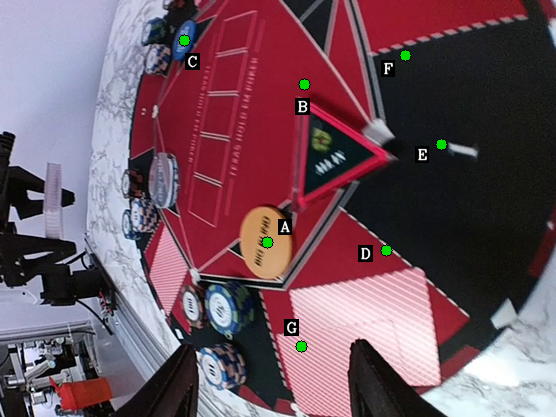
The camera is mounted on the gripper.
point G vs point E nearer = point E
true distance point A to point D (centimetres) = 8.2
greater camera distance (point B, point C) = point C
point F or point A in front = point F
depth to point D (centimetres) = 14.2
